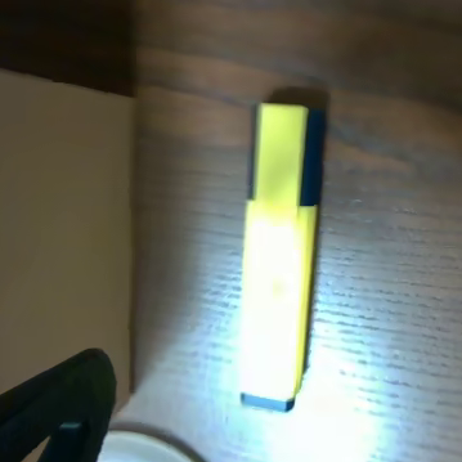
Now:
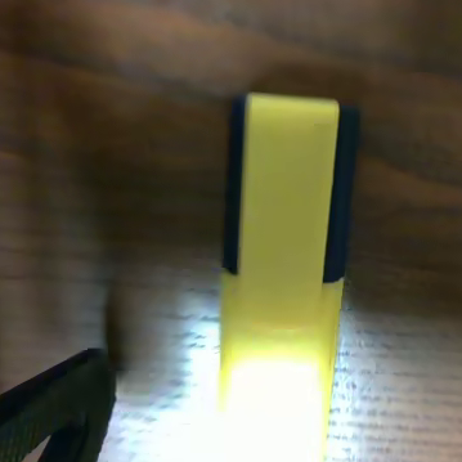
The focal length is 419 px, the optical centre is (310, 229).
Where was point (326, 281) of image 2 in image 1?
[301, 205]
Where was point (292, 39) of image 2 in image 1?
[291, 74]
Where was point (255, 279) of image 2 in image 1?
[262, 202]
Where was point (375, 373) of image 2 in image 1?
[341, 276]
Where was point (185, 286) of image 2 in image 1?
[232, 214]
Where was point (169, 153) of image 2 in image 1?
[225, 138]
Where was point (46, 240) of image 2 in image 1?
[161, 185]
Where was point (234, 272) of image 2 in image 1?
[253, 199]
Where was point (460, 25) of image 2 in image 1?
[383, 63]
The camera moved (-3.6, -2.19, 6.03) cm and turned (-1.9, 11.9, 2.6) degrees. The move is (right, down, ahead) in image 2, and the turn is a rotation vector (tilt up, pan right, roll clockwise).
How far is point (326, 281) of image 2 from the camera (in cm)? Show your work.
In image 1: (301, 205)
Lens distortion: small
Corrected for the turn = (301, 205) rotated by (1.9, -11.9, -2.6) degrees = (211, 193)
Disparity in x = 211 − 326 = -115 px
Pixels from centre = 211 − 310 = -99 px
Depth = (focal length × move right − pixels from centre × move ahead) / disparity = (419 × (-3.6) − (-99) × 6.03) / (-115) = (-1508.4 − (-596.97)) / (-115) = -911.43 / (-115) = 7.9 cm
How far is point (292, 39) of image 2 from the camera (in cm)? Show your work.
In image 1: (291, 74)
Lens distortion: small
Corrected for the turn = (291, 74) rotated by (1.9, -11.9, -2.6) degrees = (193, 55)
Disparity in x = 193 − 292 = -99 px
Pixels from centre = 193 − 310 = -117 px
Depth = (focal length × move right − pixels from centre × move ahead) / disparity = (419 × (-3.6) − (-117) × 6.03) / (-99) = (-1508.4 − (-705.51)) / (-99) = -802.89 / (-99) = 8.1 cm
